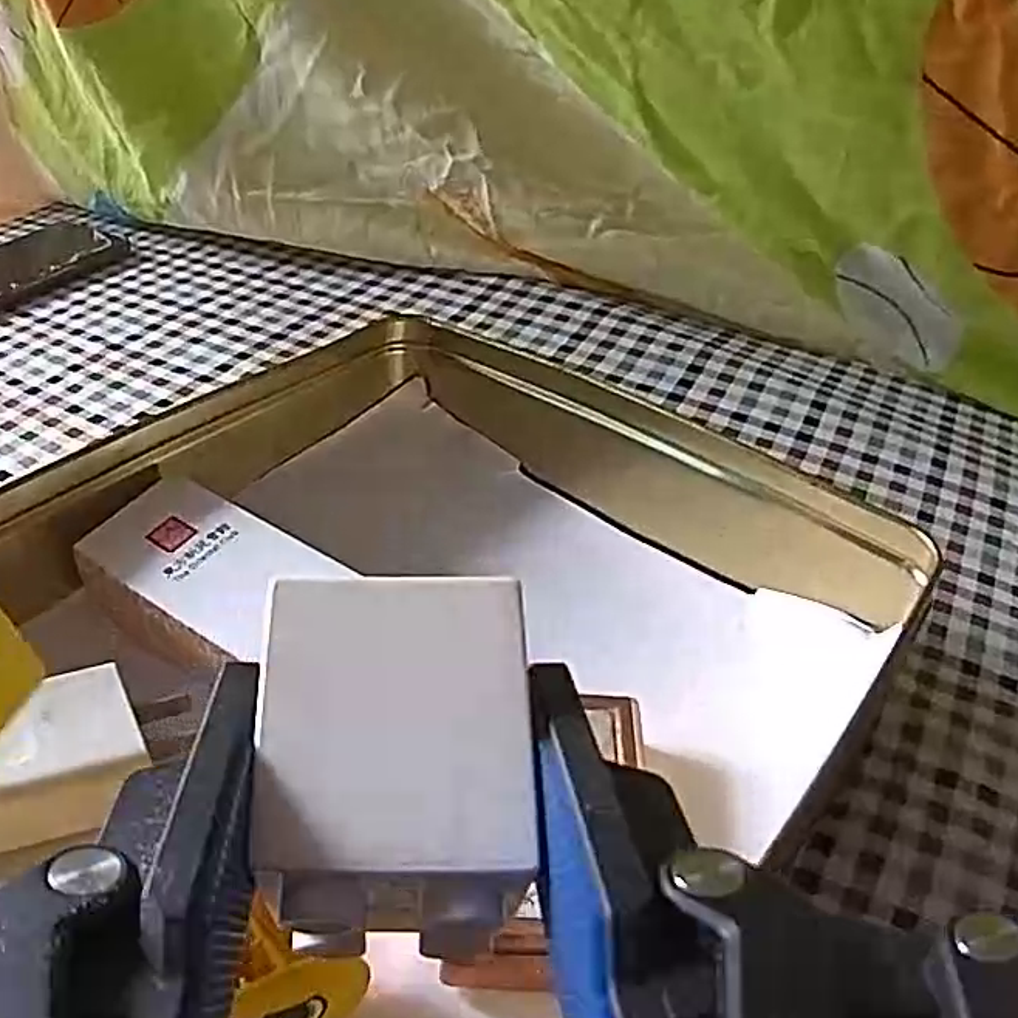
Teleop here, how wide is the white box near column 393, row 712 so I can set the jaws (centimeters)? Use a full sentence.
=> For the white box near column 393, row 712, the width is 3.1 centimetres.
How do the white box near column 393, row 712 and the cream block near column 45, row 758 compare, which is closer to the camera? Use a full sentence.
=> From the camera's viewpoint, the closer of the white box near column 393, row 712 and the cream block near column 45, row 758 is the white box.
